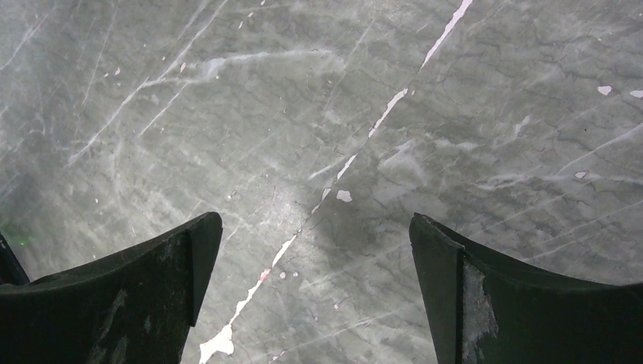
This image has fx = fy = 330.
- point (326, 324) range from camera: 181 mm.
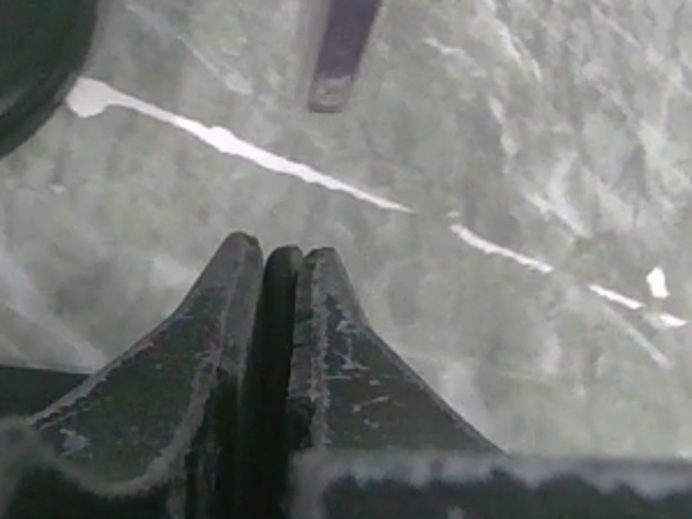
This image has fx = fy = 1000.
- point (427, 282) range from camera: 254 mm.
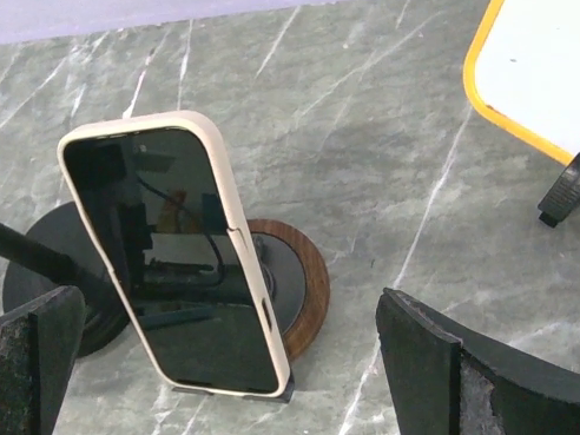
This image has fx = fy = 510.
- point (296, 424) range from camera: 265 mm.
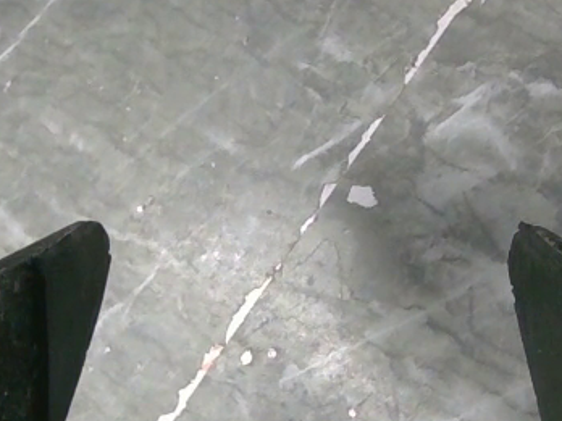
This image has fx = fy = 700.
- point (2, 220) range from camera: 260 mm.
